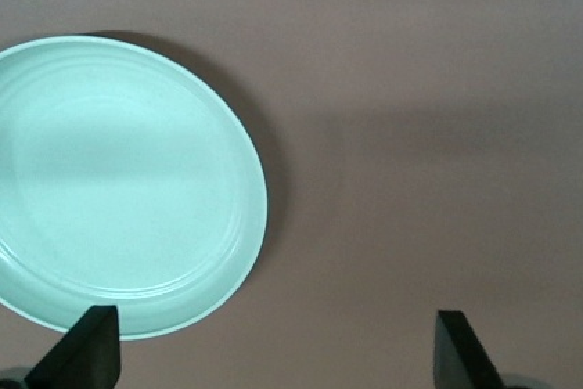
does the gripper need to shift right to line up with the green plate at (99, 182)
No.
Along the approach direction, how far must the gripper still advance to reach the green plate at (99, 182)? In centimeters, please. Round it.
18
